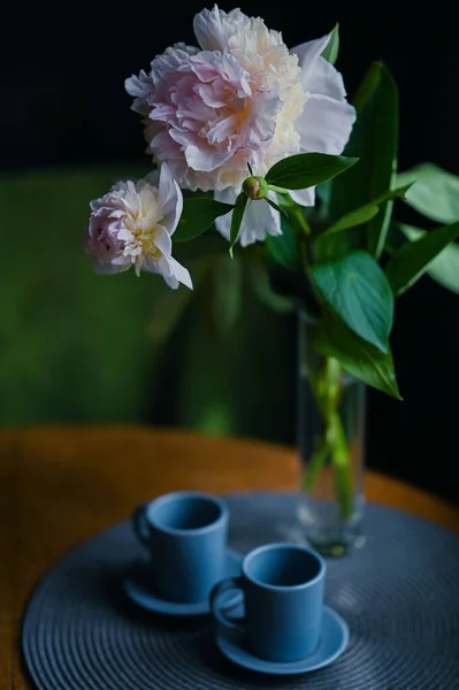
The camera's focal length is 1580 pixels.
> Of the two, the green stem in vase at pixel (330, 436) and the second peony bloom at pixel (241, 109), which is closest to the camera? Answer in a sentence.
Of the green stem in vase at pixel (330, 436) and the second peony bloom at pixel (241, 109), the lower depth value goes to the second peony bloom.
> Depth check: which is nearer the camera, the transparent glass vase at pixel (329, 450) or the blue ceramic cup at pixel (277, 602)? Answer in a sentence.
Comparing the transparent glass vase at pixel (329, 450) and the blue ceramic cup at pixel (277, 602), the smaller distance from the camera belongs to the blue ceramic cup.
> Can you tell how far the large green leaf at pixel (369, 166) is from the camera in meters? Answer in a sentence.
The distance between the camera and the large green leaf at pixel (369, 166) comes out to 1.26 metres.
> I'm wondering how far the blue ceramic cup at pixel (277, 602) is from the large green leaf at pixel (369, 166). I need it in meters. Answer in a sentence.
The real-world distance between the large green leaf at pixel (369, 166) and the blue ceramic cup at pixel (277, 602) is approximately 0.36 metres.
